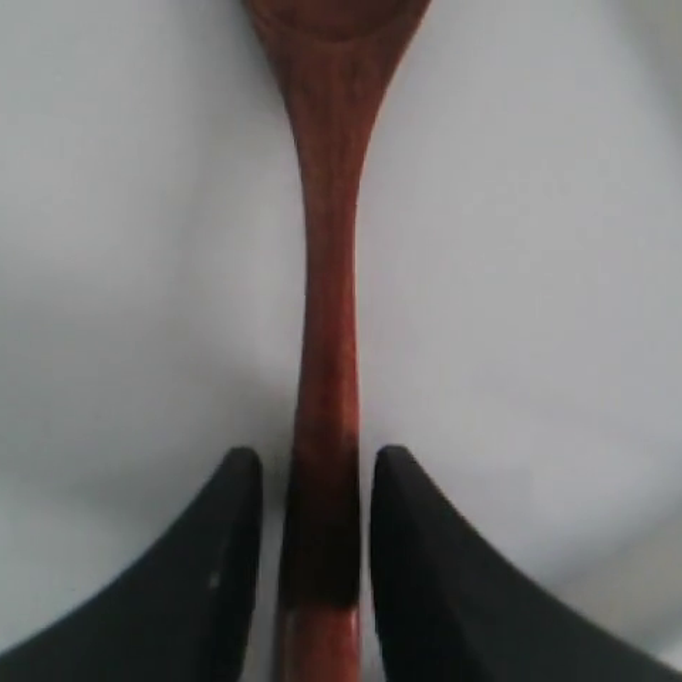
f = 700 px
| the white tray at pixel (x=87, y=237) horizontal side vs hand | left |
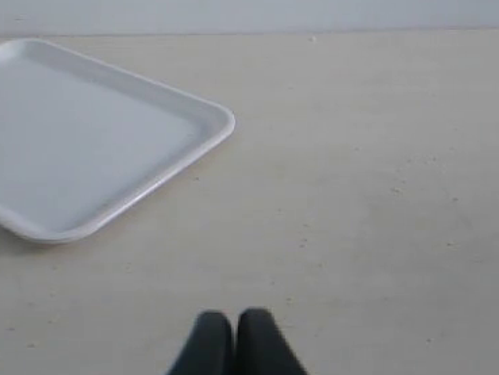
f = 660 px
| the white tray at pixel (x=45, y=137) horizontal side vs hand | left |
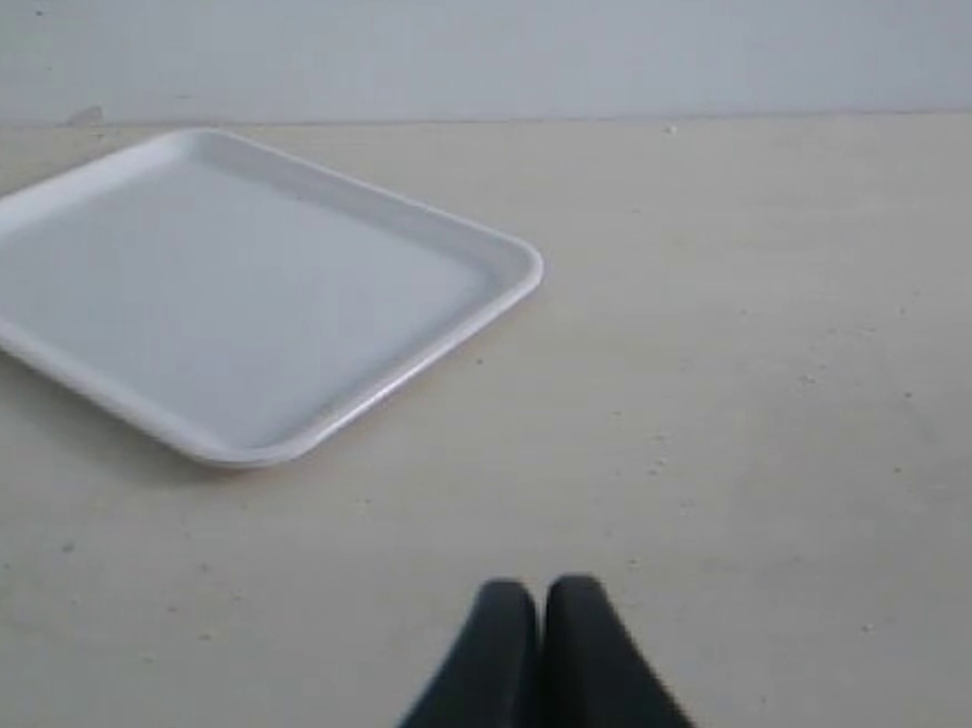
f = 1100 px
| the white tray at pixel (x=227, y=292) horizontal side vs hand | left |
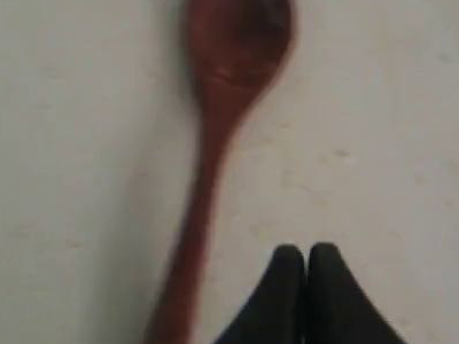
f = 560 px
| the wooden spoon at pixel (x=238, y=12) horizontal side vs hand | left |
